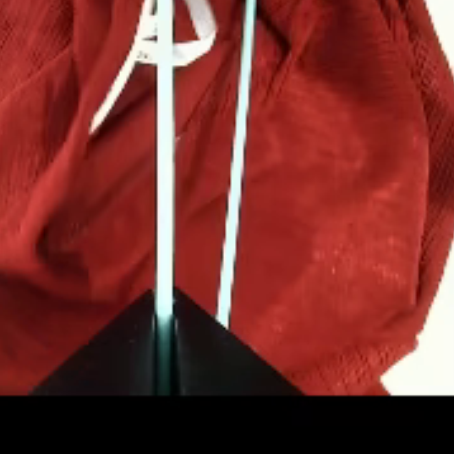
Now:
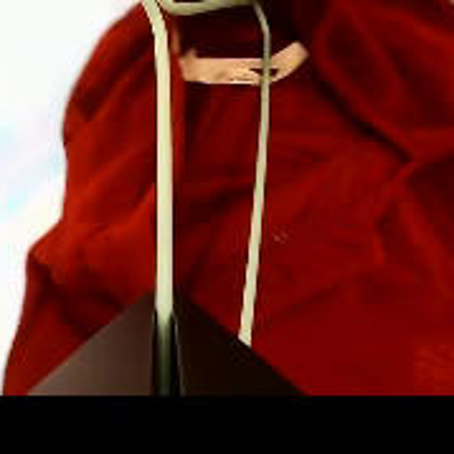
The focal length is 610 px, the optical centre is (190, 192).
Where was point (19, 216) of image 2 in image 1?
out of view
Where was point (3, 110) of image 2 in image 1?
out of view
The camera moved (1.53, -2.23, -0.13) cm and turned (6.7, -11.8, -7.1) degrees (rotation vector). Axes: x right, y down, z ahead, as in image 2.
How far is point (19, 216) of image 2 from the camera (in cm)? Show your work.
Same point in image 1: out of view, so can't triangulate
Depth by eye ≈ 34.5 cm
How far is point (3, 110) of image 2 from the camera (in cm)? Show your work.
Same point in image 1: out of view, so can't triangulate
Depth by eye ≈ 37.9 cm
